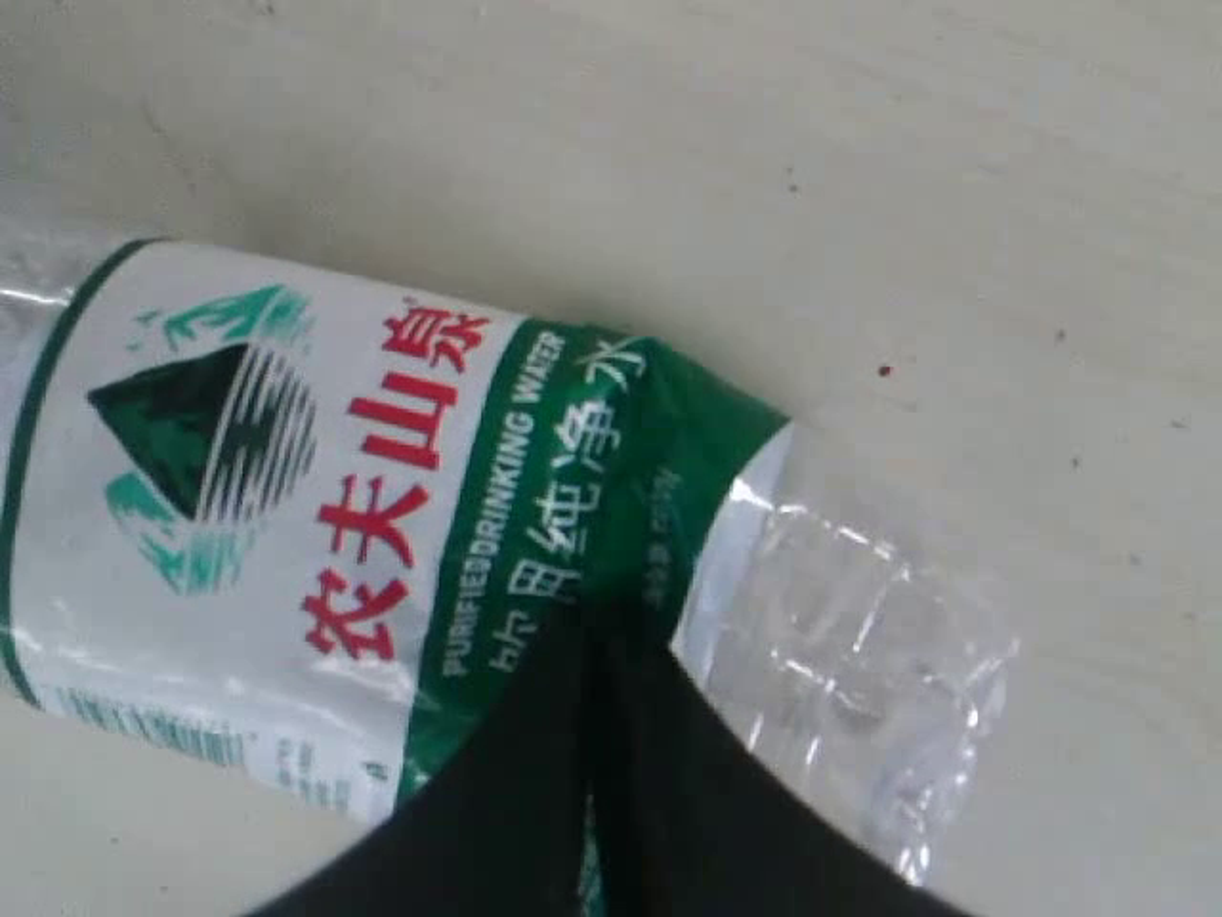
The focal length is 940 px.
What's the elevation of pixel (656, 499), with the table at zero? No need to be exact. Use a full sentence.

Relative to the table, the height of pixel (656, 499) is 0.02 m.

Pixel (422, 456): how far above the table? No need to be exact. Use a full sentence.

Pixel (422, 456) is 0.02 m above the table.

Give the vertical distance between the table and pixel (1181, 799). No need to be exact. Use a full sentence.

Relative to the table, the height of pixel (1181, 799) is 0.00 m.

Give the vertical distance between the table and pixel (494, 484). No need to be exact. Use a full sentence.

Pixel (494, 484) is 0.02 m above the table.

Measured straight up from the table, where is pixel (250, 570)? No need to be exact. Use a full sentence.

Pixel (250, 570) is 0.03 m above the table.

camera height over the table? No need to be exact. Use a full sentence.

The lens's height over the table is 0.12 m.

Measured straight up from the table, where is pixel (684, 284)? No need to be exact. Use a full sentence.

Relative to the table, the height of pixel (684, 284) is 0.00 m.

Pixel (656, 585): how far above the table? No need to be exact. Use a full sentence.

Measured up from the table, pixel (656, 585) is at 0.02 m.

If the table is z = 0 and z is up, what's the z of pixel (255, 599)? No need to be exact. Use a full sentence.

Pixel (255, 599) is 0.03 m above the table.

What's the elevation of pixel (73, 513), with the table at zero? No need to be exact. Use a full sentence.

Pixel (73, 513) is 0.03 m above the table.

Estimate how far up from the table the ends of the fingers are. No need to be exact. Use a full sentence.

The fingertips are 0.02 m off the table.

